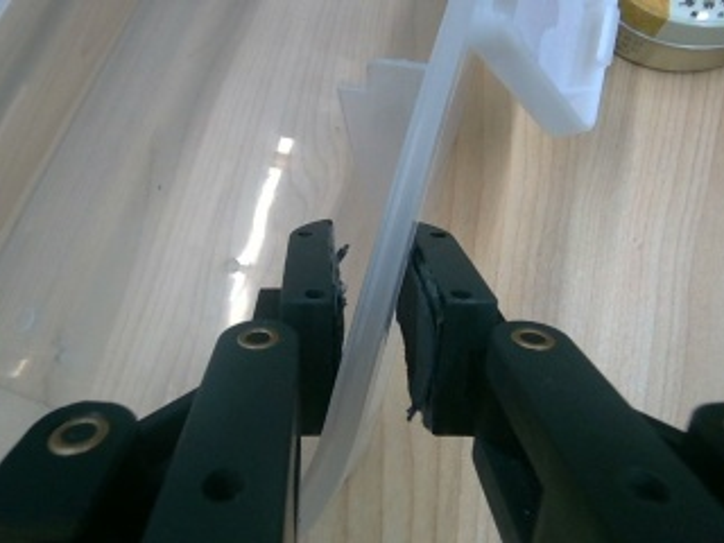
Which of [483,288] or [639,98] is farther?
[639,98]

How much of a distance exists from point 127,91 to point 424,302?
0.205 meters

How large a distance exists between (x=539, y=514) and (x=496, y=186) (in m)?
0.148

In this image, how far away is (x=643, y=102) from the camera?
0.197 m

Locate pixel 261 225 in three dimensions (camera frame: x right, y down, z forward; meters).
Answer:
(-0.041, -0.019, 0.195)

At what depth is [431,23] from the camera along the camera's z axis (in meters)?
0.221

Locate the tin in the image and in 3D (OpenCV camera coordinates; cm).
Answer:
[702, 28], at (12.0, -8.6, 18.1)

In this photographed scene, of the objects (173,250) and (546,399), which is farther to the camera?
(173,250)

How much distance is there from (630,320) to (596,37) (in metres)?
0.091

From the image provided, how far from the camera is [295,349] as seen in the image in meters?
0.074

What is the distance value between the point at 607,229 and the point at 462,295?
12.2 cm

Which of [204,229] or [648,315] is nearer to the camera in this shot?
[648,315]

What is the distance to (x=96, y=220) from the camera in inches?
7.99

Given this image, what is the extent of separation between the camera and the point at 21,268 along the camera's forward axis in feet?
0.653

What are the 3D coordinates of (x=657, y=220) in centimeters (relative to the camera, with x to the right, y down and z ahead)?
(10.5, -1.8, 18.0)

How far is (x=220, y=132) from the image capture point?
0.212 metres

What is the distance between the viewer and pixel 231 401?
63mm

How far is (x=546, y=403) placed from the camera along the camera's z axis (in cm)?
6.3
